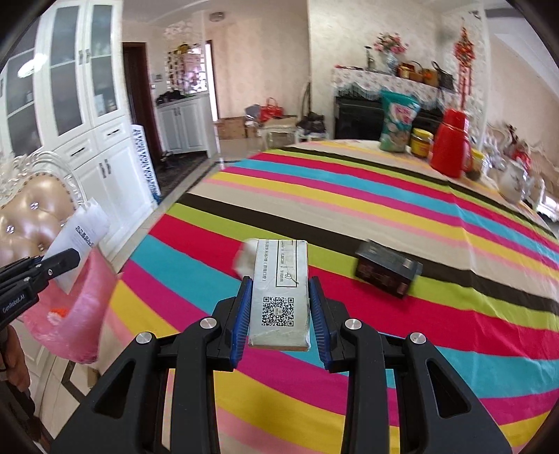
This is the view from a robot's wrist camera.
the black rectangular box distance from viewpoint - 24cm
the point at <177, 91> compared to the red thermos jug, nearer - the red thermos jug
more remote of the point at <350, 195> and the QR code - the point at <350, 195>
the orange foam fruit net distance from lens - no orange foam fruit net in view
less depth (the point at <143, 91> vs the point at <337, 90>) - the point at <337, 90>
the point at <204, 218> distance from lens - 41cm
